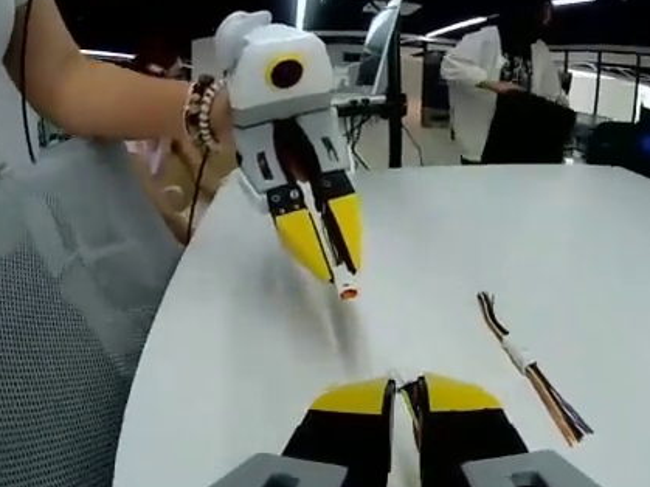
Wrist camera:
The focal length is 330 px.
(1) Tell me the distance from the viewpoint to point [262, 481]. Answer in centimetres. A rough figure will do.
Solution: 5 cm
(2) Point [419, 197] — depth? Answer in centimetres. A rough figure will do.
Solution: 51 cm
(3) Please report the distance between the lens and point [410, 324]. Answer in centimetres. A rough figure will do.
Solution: 24 cm
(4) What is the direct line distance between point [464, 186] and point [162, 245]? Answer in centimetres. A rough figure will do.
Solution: 50 cm
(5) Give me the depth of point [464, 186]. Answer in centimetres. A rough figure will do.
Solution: 55 cm
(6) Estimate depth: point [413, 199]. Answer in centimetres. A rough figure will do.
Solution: 50 cm
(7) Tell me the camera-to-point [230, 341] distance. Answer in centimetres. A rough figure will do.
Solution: 24 cm
